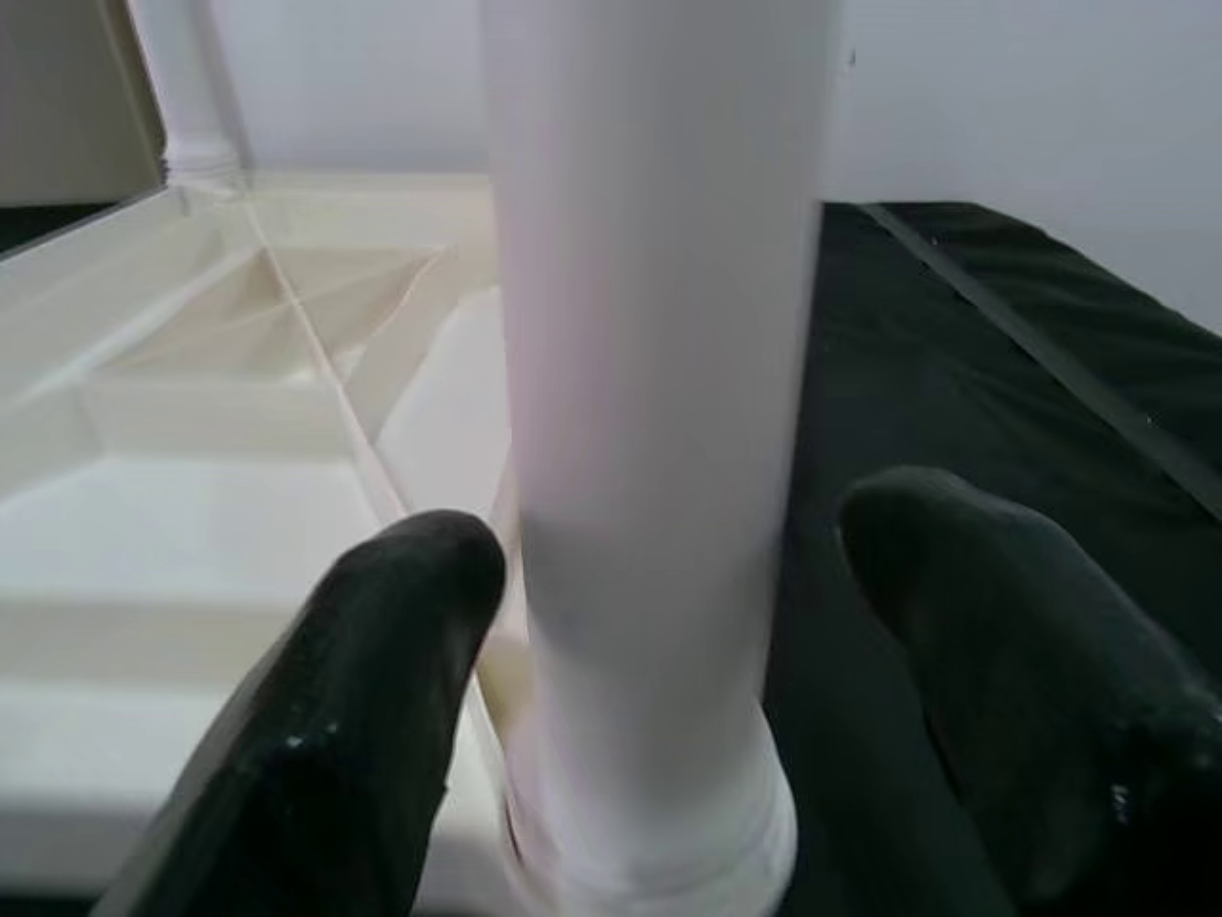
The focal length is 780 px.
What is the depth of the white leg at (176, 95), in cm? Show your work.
Physical size ≈ 4.0 cm
Edge pixels: (156, 100), (212, 87)
Size in the image = √((212 − 156)² + (100 − 87)²) = 57 px
Depth = focal length × physical size ÷ size in the image = 780 × 4.0 ÷ 57 = 54.7 cm
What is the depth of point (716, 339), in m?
0.083
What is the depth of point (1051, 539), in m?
0.073
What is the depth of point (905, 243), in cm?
53.5
